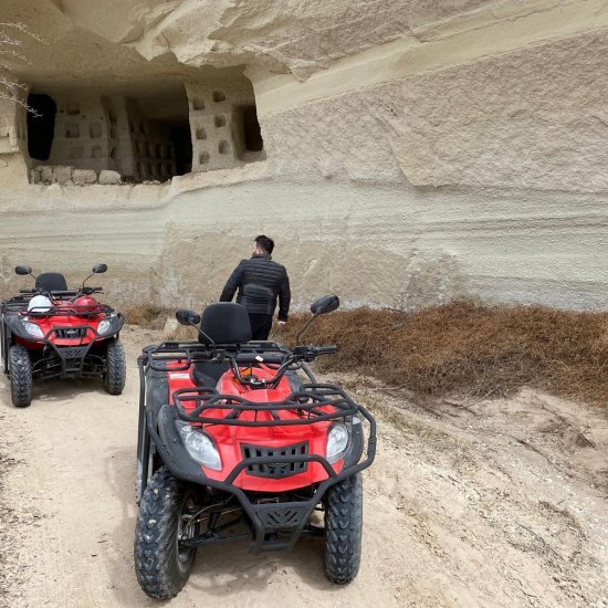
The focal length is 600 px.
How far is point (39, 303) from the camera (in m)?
5.480
